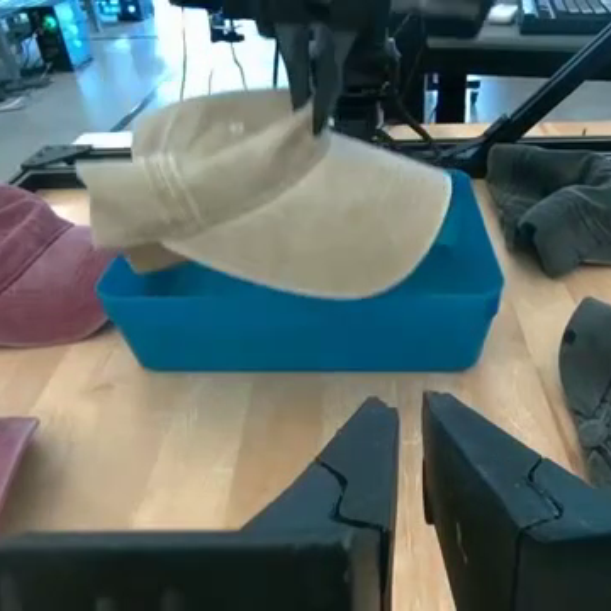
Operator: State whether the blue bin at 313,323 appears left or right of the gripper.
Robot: Left
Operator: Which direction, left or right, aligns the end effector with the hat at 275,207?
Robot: Left
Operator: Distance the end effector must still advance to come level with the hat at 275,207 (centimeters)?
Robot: 18.3 cm
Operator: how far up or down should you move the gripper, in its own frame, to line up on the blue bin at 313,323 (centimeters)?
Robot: 6.5 cm down
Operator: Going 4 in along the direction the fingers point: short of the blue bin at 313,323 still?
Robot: Yes
